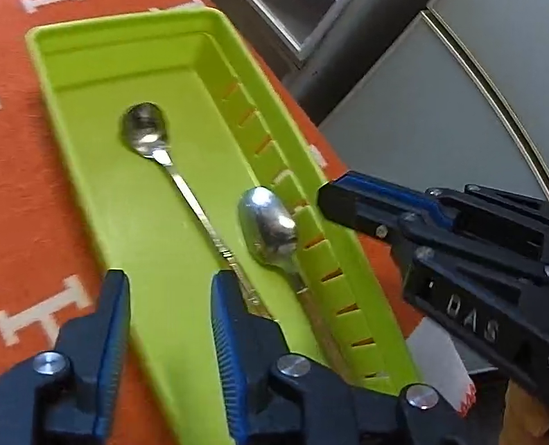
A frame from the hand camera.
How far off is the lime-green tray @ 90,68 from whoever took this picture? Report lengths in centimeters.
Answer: 21.1 cm from the camera.
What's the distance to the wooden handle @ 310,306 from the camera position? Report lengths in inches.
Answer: 9.3 in.
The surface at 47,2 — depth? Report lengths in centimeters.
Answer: The surface at 47,2 sits about 23.5 cm away.
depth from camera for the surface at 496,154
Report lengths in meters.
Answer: The camera is 0.534 m from the surface at 496,154.
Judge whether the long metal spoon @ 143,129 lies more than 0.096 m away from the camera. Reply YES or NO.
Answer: YES.
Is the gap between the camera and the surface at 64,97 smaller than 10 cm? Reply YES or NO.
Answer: NO.
